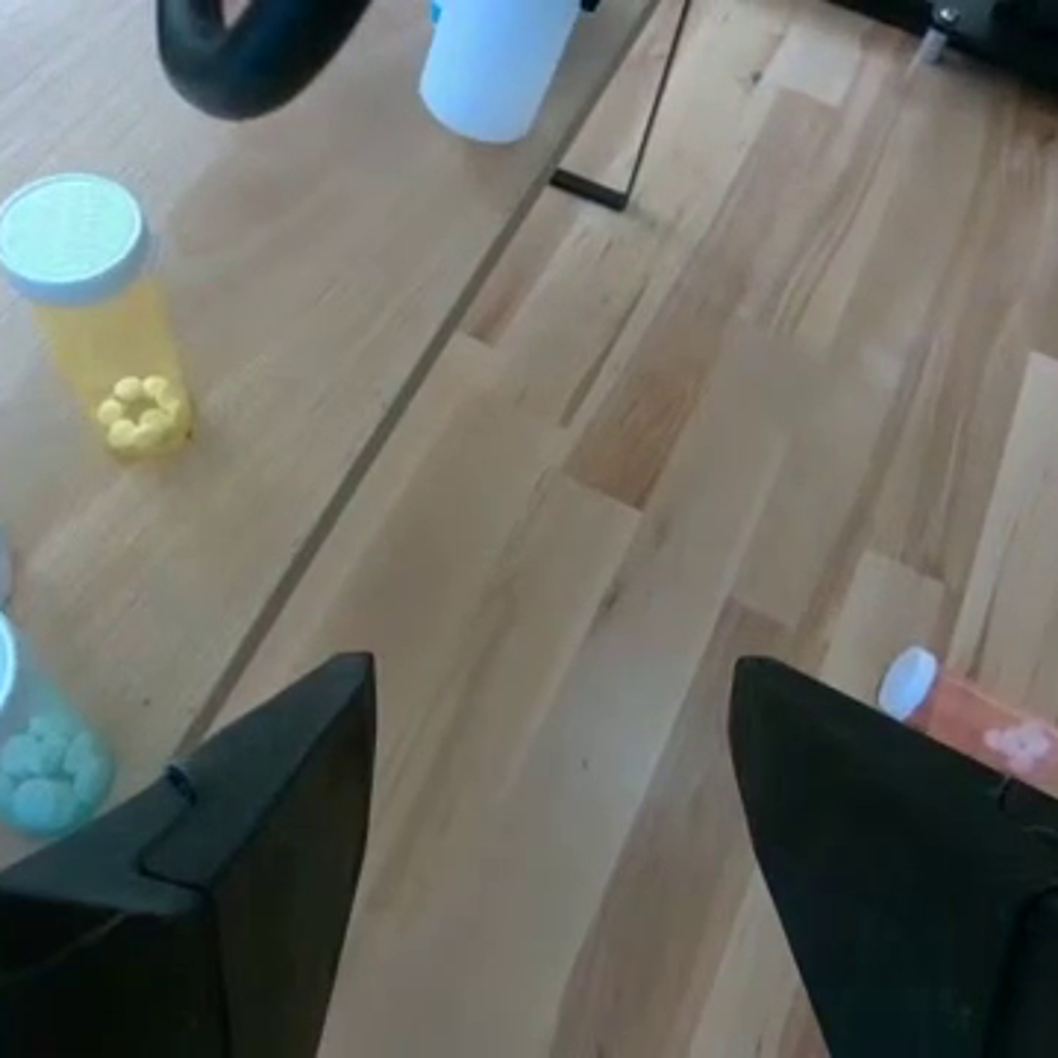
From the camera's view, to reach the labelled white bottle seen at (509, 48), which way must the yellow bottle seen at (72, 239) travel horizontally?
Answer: right
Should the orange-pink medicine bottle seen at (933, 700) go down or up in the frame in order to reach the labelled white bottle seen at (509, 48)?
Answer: up
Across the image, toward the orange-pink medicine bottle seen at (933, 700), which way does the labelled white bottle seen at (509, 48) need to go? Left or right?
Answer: right
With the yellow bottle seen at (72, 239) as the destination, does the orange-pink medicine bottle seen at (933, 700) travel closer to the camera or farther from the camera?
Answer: closer
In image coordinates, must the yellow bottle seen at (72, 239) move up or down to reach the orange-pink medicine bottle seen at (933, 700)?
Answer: down
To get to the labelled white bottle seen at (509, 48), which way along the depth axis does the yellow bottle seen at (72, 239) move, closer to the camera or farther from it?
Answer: farther
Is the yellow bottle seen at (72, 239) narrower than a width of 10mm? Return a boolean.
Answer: False
